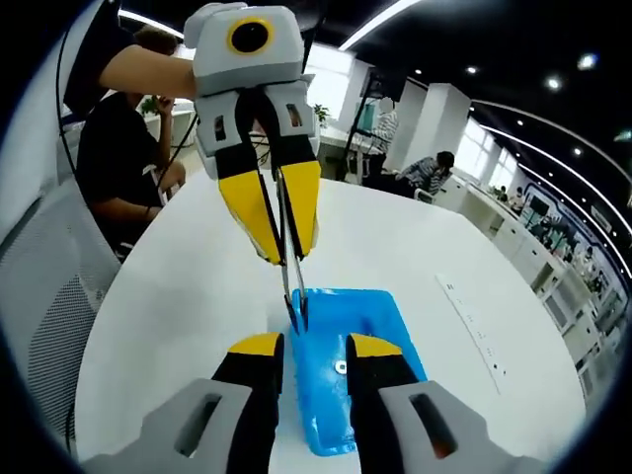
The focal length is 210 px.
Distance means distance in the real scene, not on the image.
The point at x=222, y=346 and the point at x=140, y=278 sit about 159 mm from each other.
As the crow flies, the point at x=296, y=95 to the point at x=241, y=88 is 41 mm.
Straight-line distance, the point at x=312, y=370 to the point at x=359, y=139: 2223 mm.
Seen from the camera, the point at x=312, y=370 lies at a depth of 191 mm.
